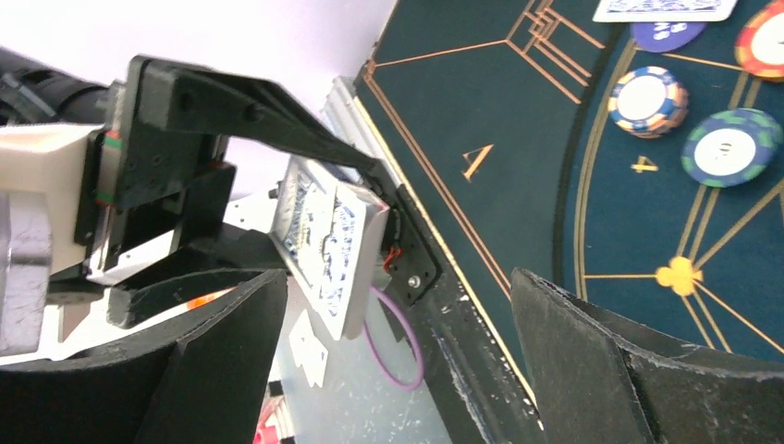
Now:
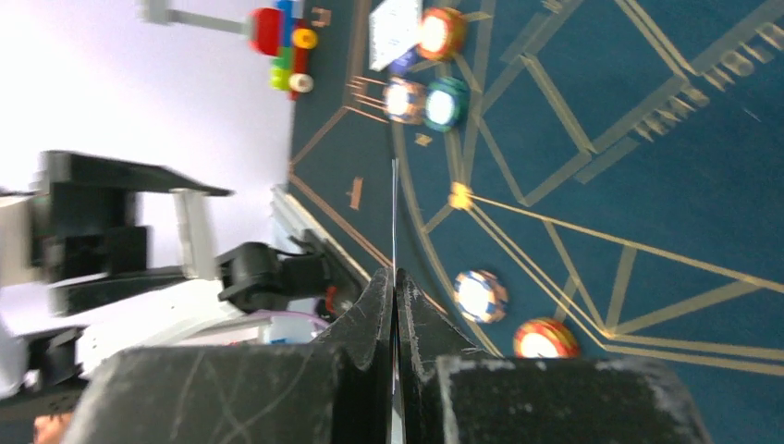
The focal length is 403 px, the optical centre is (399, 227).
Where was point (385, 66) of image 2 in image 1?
[620, 21]
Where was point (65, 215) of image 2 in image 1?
[143, 170]
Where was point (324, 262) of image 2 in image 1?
[398, 216]
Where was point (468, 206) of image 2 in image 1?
[684, 291]
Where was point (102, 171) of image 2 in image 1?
[219, 106]
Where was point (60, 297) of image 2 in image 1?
[122, 301]
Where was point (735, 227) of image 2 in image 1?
out of view
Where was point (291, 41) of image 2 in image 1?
out of view
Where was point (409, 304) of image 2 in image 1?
on the gripper
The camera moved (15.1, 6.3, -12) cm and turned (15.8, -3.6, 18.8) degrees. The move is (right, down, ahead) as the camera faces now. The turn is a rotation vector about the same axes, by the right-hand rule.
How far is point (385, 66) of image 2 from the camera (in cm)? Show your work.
Match in image 1: (620, 21)
Lens distortion: small
Without the rotation = (620, 21) rotated by (-15.8, 3.6, -18.8) degrees = (571, 84)
Shift in x = 571 − 385 = 186 px
Pixels from centre = 571 − 399 = 172 px
Depth = (focal length × move right − pixels from centre × move ahead) / shift = (403 × 15.1 − 172 × (-12)) / 186 = (6085.3 − (-2064)) / 186 = 8149.3 / 186 = 43.8 cm
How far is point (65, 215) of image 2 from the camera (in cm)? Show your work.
Match in image 1: (143, 170)
Lens distortion: small
Without the rotation = (143, 170) rotated by (-15.8, 3.6, -18.8) degrees = (184, 361)
Shift in y = 361 − 215 = 146 px
Pixels from centre = 361 − 227 = 134 px
Depth = (focal length × move down − pixels from centre × move ahead) / shift = (403 × 6.3 − 134 × (-12)) / 146 = (2538.9 − (-1608)) / 146 = 4146.9 / 146 = 28.4 cm
